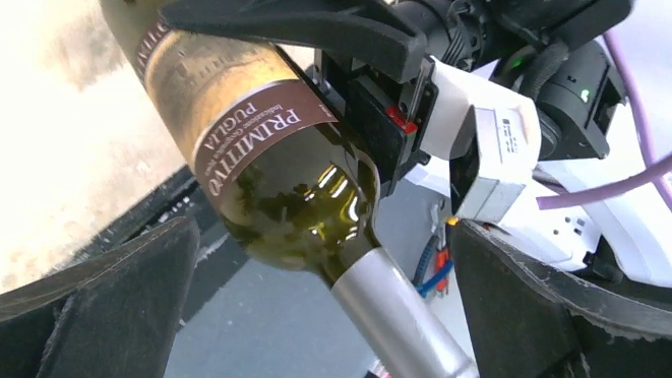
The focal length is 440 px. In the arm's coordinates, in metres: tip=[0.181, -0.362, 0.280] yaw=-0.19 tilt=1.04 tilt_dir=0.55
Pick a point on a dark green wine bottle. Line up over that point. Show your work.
Dark green wine bottle: pixel (255, 141)
Going straight down, the gripper lands at: (227, 194)
Offset right in the picture ≈ 0.009 m
Offset up in the picture ≈ 0.022 m
Picture right, in the arm's axes = (cos(yaw), sin(yaw)) = (cos(-0.19), sin(-0.19)) = (0.982, -0.189)
Picture up, in the arm's axes = (-sin(yaw), cos(yaw)) = (0.189, 0.982)
Move = offset right × picture right + offset up × picture up = 0.009 × (0.982, -0.189) + 0.022 × (0.189, 0.982) = (0.013, 0.020) m
Goal = tip + move = (0.181, -0.362) + (0.013, 0.020) = (0.194, -0.342) m
Length of the move = √(0.013² + 0.020²) = 0.024 m
Lined up to begin with (within 0.02 m)? 0.024 ≥ 0.02, so no
